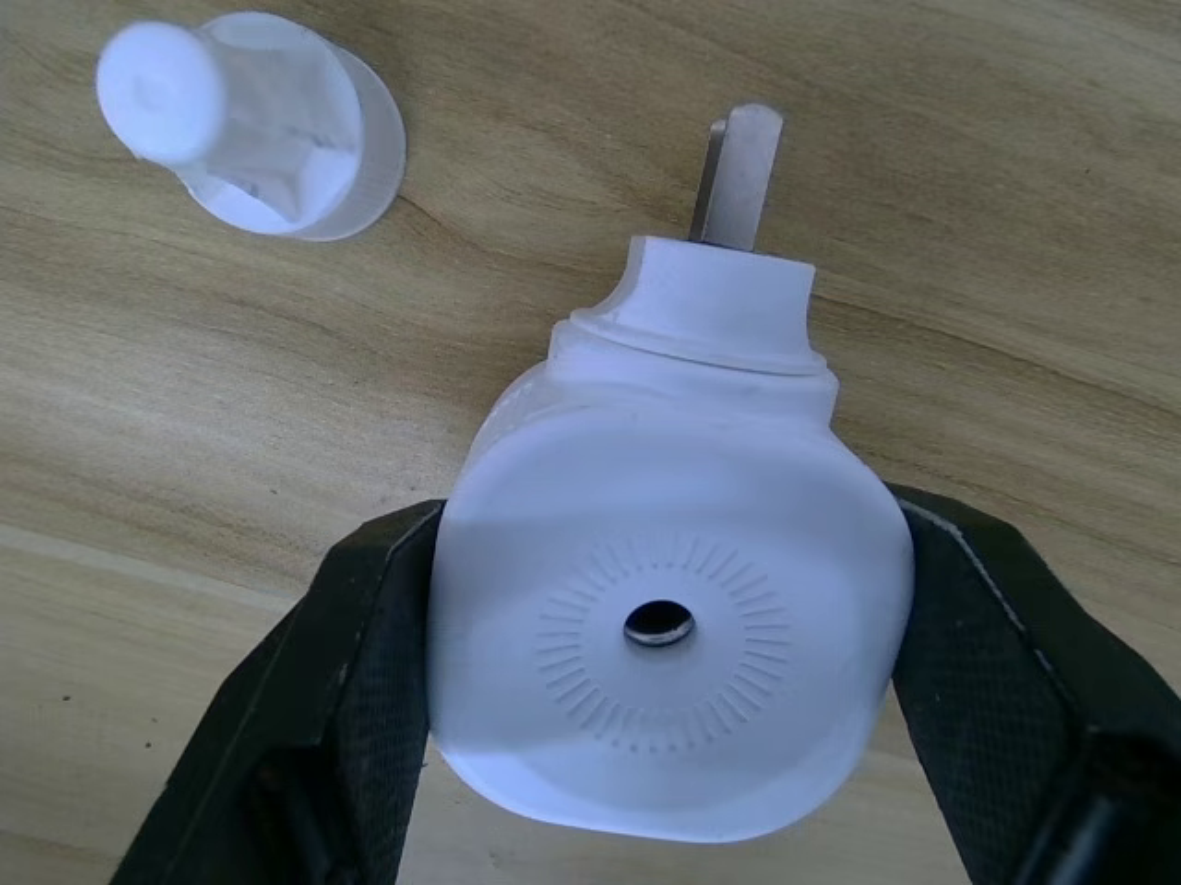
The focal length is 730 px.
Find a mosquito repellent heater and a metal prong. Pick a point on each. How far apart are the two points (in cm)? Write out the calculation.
Mosquito repellent heater: pixel (668, 629), depth ≈ 8.5 cm
Metal prong: pixel (737, 177), depth ≈ 8.6 cm
Gap in the image plane ≈ 5.4 cm
Depth gap = 8.6 - 8.5 = 0.1 cm
Straight-line distance = sqrt(gap in the image plane^2 + depth gap^2) = sqrt(5.4^2 + 0.1^2) = 5.4 cm
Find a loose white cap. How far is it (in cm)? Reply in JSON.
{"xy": [261, 128], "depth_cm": 8.1}
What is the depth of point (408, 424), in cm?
12.0
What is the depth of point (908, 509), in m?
0.09
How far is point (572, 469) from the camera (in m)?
0.08
